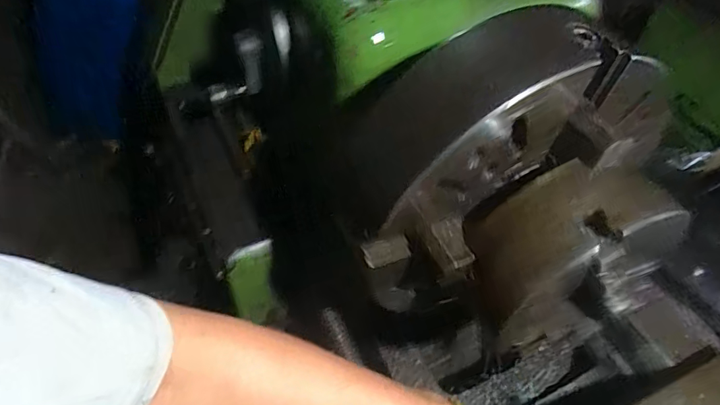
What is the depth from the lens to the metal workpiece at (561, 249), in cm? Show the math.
Opposite edges: (479, 313), (670, 195)
Real size parallel to the image plane ≈ 21.6 cm
Apparent size = √((670 - 479)² + (313 - 195)²) = 225 px
Focal length ≈ 480 px
Distance = focal length × real size / apparent size = 480 × 21.6 / 225 = 46.1 cm
